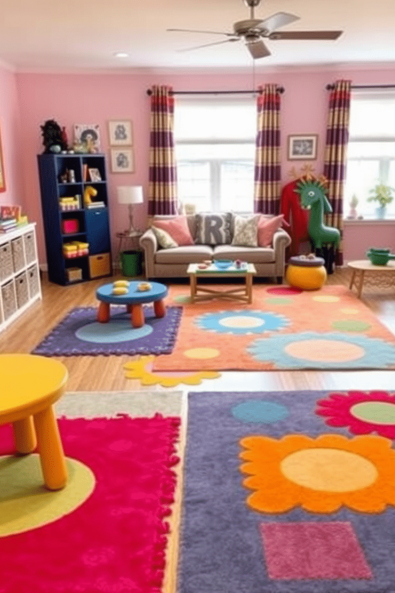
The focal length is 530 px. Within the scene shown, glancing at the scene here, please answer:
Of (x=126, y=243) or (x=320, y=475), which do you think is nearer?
(x=320, y=475)

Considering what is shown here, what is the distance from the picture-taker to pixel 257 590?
190 centimetres

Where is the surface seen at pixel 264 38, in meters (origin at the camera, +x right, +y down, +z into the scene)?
(0.55, -2.09, 4.33)

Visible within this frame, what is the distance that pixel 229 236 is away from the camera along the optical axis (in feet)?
22.3

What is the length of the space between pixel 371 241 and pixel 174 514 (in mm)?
5744

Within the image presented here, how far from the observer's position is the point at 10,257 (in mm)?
5173

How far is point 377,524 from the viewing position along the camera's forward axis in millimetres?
2209

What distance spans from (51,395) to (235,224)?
15.5 ft

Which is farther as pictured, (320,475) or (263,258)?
(263,258)

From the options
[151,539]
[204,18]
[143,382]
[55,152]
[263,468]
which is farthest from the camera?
[55,152]

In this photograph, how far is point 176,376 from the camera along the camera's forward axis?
3.77m

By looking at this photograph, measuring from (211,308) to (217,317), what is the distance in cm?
31

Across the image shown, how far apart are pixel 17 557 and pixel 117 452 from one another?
2.57 feet

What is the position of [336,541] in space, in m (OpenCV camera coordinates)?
(0.55, 0.98, 2.12)

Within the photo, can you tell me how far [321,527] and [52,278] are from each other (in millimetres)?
5277

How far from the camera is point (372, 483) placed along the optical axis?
2473 millimetres

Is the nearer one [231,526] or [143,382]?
[231,526]

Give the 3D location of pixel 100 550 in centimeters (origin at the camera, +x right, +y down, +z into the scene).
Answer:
(-38, 100, 210)

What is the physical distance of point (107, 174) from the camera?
707 centimetres

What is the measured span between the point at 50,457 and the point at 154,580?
0.77 m

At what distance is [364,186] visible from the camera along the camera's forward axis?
7148mm

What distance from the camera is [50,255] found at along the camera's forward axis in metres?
6.69

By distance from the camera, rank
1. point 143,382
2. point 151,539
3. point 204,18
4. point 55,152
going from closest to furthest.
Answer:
point 151,539 < point 143,382 < point 204,18 < point 55,152
